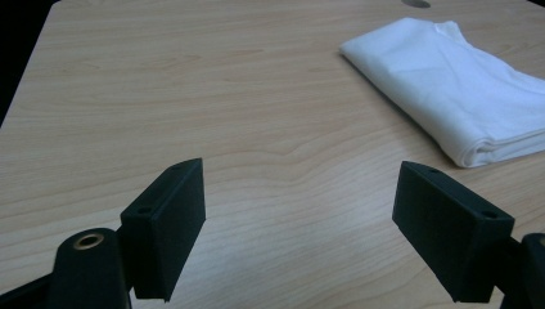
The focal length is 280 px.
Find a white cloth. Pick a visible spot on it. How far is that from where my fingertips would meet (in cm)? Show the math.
Where the fingertips would meet: pixel (297, 171), depth ~ 11.2 cm
White cloth: pixel (463, 90), depth ~ 24.4 cm
Ahead = object depth - fingertip depth = 24.4 - 11.2 = 13.2 cm
Right of the fingertips ~ 16.0 cm
Down from the fingertips ~ -6.3 cm
Straight-line distance = sqrt(ahead**2 + right**2 + down**2) = sqrt(13.2**2 + 16.0**2 + (-6.3)**2) = 21.7 cm
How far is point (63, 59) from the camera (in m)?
0.28
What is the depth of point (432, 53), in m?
0.27
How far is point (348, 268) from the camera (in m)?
0.16
